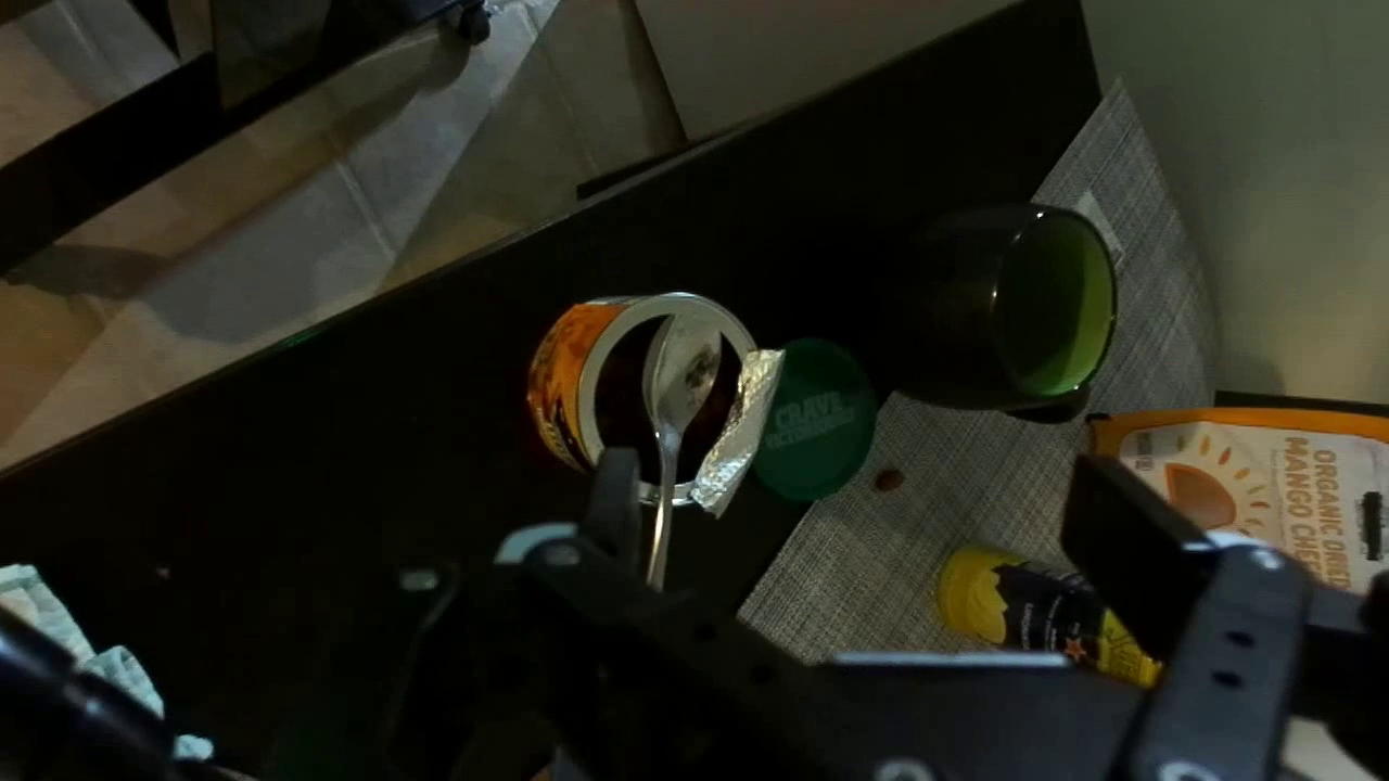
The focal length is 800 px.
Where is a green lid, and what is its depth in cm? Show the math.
Location: (819, 418)
Edges: (798, 501), (841, 346)
Apparent size = √((841 − 798)² + (501 − 346)²) = 161 px
Actual size ≈ 8.7 cm
Distance = focal length × actual size ÷ apparent size = 800 × 8.7 ÷ 161 = 43.2 cm
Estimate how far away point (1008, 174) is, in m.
0.49
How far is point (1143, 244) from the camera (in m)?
0.57
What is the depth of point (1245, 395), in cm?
68.9
